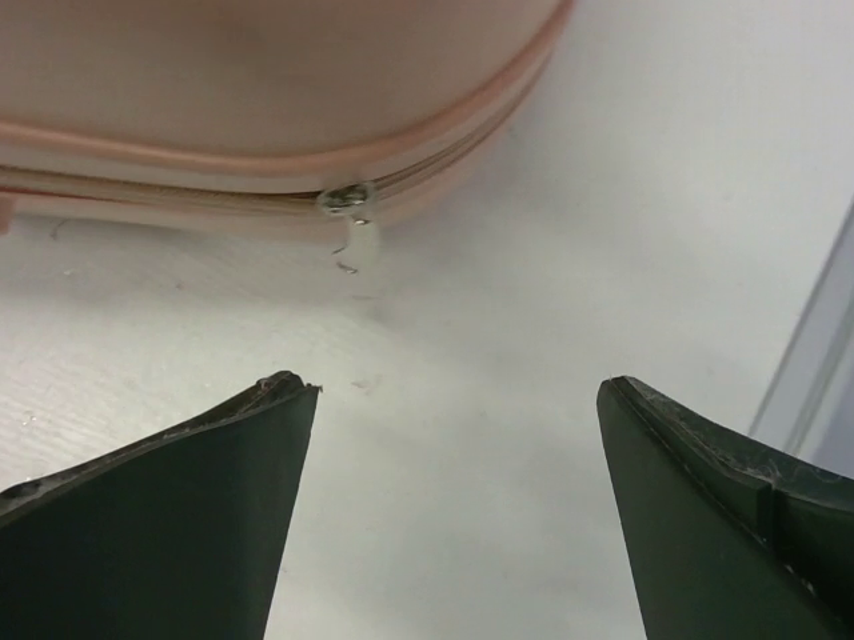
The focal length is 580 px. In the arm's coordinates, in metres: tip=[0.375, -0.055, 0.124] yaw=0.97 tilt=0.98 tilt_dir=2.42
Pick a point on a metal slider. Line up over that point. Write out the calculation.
Metal slider: pixel (346, 203)
Where the gripper would land: (411, 383)
Error right in the image ≈ -0.029 m
Error up in the image ≈ 0.054 m
Image right, in the arm's axes = (cos(yaw), sin(yaw)) = (cos(0.97), sin(0.97)) = (0.565, 0.825)
Image up, in the arm's axes = (-sin(yaw), cos(yaw)) = (-0.825, 0.565)
Move = error right × image right + error up × image up = -0.029 × (0.565, 0.825) + 0.054 × (-0.825, 0.565) = (-0.061, 0.007) m
New position = tip + move = (0.375, -0.055) + (-0.061, 0.007) = (0.314, -0.048) m
Length of the move = √((-0.061)² + 0.007²) = 0.061 m
Lined up already (within 0.02 m)? 0.061 ≥ 0.02, so no
